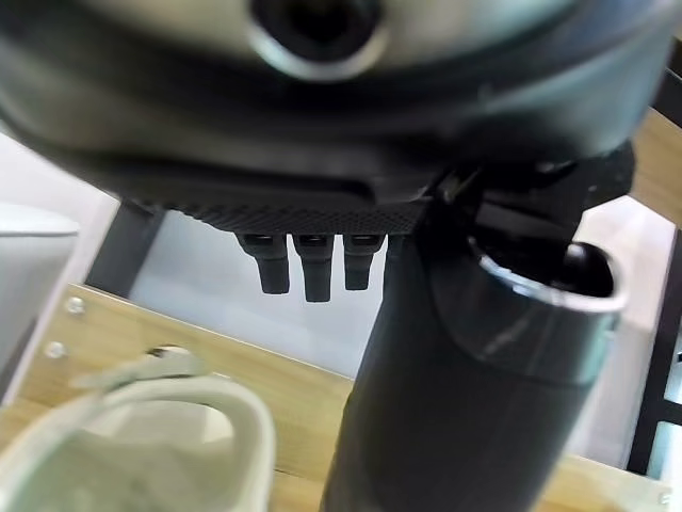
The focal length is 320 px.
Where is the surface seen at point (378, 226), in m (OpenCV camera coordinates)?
(0.006, -0.011, 0.087)

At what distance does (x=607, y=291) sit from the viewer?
2.24 inches

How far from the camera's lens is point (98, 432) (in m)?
0.16

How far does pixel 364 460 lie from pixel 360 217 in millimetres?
57

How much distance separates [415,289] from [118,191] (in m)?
0.06

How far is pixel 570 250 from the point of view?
6.3 cm

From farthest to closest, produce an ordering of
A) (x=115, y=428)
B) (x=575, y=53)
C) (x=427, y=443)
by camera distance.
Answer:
(x=115, y=428)
(x=427, y=443)
(x=575, y=53)

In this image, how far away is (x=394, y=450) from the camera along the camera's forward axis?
68mm

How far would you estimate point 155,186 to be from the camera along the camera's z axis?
0.06 m

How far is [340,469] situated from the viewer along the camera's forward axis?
3.29 inches

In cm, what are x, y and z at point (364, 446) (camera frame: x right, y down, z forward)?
(0.2, 4.0, 7.4)

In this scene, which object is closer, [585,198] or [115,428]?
[585,198]

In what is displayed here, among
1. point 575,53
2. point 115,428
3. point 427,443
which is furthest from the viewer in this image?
point 115,428

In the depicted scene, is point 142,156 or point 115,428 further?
point 115,428

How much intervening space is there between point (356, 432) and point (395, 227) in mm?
51

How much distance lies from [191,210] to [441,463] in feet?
0.24

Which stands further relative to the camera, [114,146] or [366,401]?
[366,401]

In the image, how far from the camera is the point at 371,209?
0.07m

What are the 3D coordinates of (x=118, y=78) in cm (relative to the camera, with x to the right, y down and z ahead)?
(-3.3, -2.6, 4.5)

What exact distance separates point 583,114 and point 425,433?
0.203 feet

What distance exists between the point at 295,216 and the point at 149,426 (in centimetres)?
16.0

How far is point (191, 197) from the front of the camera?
0.06 metres

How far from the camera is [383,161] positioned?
0.06 metres
